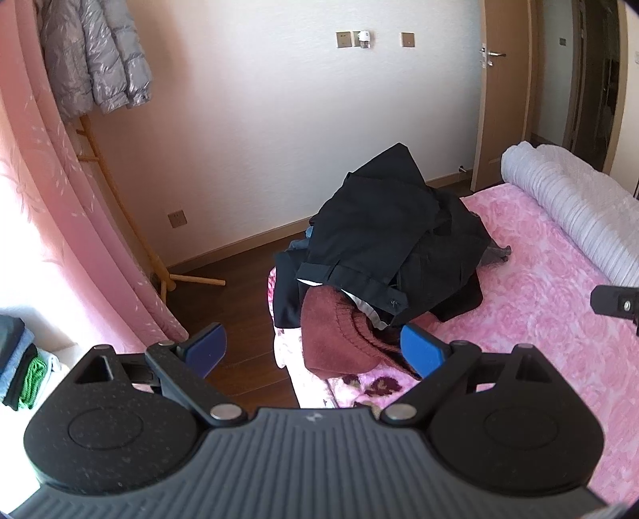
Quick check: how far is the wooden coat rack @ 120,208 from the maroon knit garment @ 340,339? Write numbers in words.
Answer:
Thirty-six inches
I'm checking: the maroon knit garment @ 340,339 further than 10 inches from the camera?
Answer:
Yep
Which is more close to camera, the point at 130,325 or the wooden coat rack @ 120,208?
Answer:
The point at 130,325
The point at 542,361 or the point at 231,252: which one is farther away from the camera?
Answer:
The point at 231,252
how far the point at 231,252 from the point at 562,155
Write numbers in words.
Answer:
Sixty-six inches
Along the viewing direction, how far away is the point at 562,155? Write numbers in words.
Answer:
Thirty-three inches
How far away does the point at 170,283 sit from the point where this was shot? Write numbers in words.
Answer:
Forty-six inches
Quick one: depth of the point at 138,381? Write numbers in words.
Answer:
Three inches
